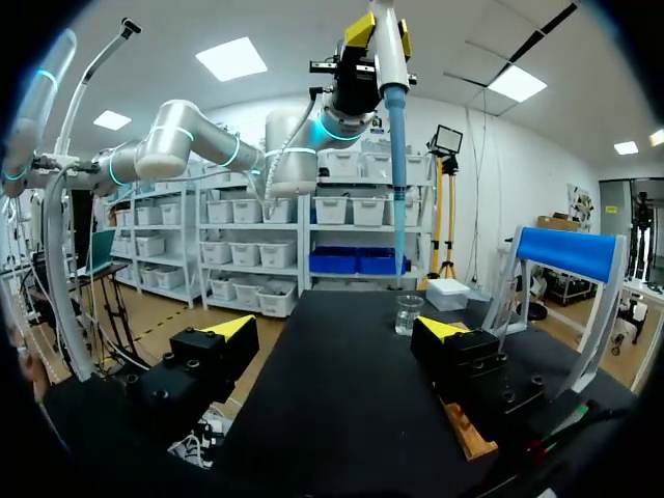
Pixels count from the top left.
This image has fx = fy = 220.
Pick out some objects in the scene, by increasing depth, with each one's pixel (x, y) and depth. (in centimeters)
- white plastic box: [446, 295]; 57.5 cm
- white storage bin: [369, 212]; 180.4 cm
- white storage bin: [338, 163]; 184.0 cm
- blue storage bin: [371, 260]; 184.0 cm
- white storage bin: [276, 298]; 184.3 cm
- white storage bin: [329, 210]; 184.8 cm
- blue storage bin: [324, 258]; 188.1 cm
- white storage bin: [280, 254]; 196.0 cm
- white storage bin: [171, 213]; 196.9 cm
- white storage bin: [281, 213]; 196.9 cm
- white storage bin: [213, 252]; 198.1 cm
- white storage bin: [247, 254]; 198.7 cm
- white storage bin: [244, 211]; 199.8 cm
- white storage bin: [219, 212]; 201.8 cm
- white storage bin: [167, 277]; 214.8 cm

